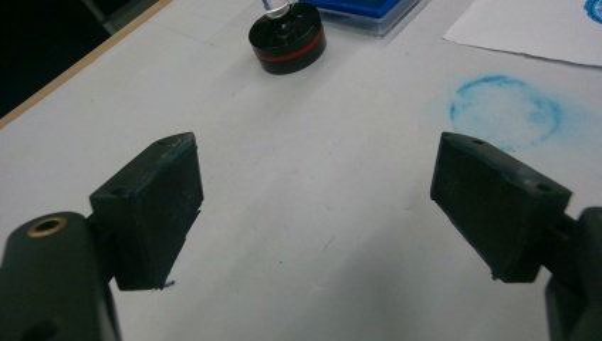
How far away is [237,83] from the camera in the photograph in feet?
0.769

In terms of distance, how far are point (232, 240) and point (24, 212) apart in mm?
183

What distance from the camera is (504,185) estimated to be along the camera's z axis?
0.243 feet

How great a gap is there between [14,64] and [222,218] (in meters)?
1.677

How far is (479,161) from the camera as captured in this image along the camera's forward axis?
8.2 cm

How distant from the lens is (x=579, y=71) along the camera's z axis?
14.8cm

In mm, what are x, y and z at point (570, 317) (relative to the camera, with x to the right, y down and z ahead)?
(53, 29, 60)

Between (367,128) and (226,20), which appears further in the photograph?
(226,20)

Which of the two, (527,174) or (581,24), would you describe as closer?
(527,174)

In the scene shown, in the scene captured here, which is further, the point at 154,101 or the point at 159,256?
the point at 154,101

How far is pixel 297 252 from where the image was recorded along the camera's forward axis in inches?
5.59

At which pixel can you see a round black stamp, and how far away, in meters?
(287, 40), 0.204 meters

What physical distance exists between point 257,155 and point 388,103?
82mm

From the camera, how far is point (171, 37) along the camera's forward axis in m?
0.322

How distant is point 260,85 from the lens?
0.223 m

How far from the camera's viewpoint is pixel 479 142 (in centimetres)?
9.3

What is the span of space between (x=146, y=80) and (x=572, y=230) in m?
0.312

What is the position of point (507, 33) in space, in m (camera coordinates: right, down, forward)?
(0.119, -0.079, 0.176)
